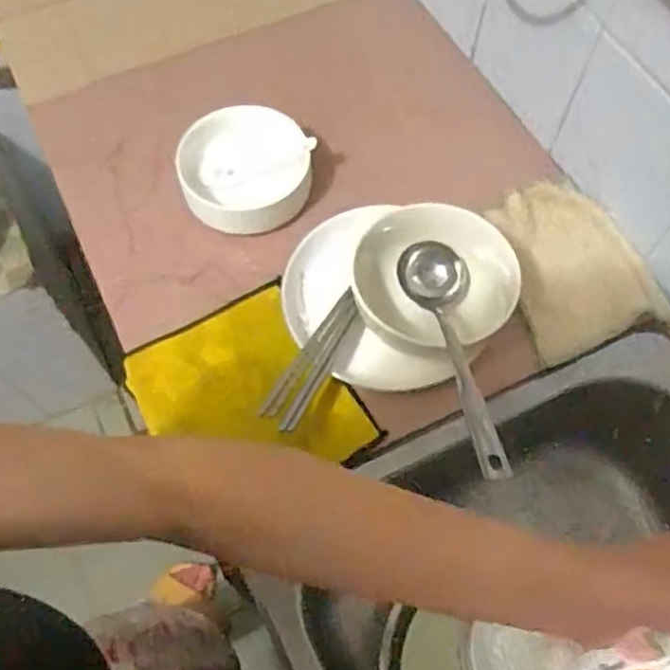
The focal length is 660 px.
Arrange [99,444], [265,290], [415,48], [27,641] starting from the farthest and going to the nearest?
[415,48] → [265,290] → [99,444] → [27,641]

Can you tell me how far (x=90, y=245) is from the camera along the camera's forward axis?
2.115 ft

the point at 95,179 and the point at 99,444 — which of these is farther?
the point at 95,179

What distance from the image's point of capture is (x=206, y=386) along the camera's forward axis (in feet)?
1.843

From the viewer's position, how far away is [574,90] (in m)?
0.619

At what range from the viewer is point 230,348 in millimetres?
572

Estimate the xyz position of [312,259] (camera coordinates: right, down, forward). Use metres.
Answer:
(-0.021, -0.068, 0.598)

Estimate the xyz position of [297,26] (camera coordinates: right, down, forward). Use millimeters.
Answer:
(-45, -351, 764)

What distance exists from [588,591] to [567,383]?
0.282 metres

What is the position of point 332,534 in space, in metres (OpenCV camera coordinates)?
(-0.002, 0.100, 0.327)

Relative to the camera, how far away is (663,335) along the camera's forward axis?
584 mm

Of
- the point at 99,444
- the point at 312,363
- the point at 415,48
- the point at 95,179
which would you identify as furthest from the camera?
the point at 415,48

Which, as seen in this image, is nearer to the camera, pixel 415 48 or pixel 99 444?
pixel 99 444

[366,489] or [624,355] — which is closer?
[366,489]

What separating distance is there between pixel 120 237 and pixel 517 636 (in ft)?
1.645

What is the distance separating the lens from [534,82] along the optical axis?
66.0 cm

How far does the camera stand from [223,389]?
559mm

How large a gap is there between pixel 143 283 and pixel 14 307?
500 mm

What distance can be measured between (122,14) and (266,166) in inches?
14.41

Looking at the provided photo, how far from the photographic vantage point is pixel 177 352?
0.574 m

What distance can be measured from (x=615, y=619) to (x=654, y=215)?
1.290ft

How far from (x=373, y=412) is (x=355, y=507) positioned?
0.211 meters

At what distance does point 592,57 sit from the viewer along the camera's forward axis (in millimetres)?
577
